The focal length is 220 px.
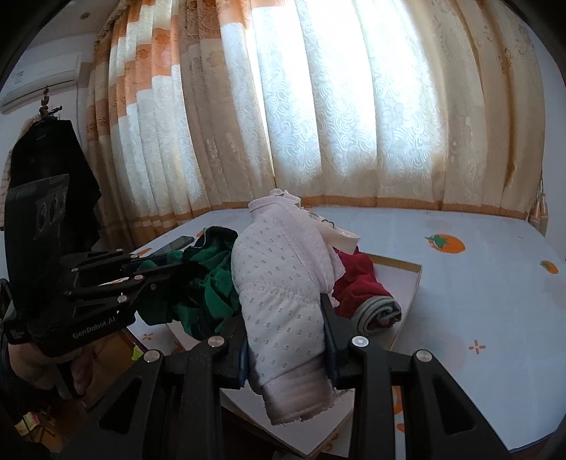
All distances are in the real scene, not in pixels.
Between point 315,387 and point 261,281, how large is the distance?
0.172ft

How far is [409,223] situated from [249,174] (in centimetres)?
52.2

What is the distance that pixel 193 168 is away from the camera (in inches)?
31.68

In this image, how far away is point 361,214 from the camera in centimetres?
54.1

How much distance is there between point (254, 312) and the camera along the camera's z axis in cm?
8.8

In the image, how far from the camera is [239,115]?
596 mm

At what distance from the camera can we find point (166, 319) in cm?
16.6

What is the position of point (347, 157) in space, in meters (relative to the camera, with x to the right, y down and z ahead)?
(0.168, -0.230, 0.540)

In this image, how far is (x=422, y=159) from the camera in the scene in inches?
17.25

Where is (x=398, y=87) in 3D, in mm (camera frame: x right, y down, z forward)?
(276, -378, 376)

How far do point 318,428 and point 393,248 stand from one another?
321 millimetres

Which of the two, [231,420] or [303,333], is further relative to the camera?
[231,420]

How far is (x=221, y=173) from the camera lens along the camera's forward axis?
75.9cm

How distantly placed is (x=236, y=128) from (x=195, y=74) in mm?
294

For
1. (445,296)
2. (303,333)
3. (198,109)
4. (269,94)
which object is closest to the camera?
(303,333)

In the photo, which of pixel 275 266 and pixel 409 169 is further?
pixel 409 169

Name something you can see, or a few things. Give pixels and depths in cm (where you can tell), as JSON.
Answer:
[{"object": "drawer", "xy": [407, 283], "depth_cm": 24.8}, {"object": "red roll", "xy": [361, 283], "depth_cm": 21.7}, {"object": "table", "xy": [477, 318]}]

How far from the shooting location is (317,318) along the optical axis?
89 mm
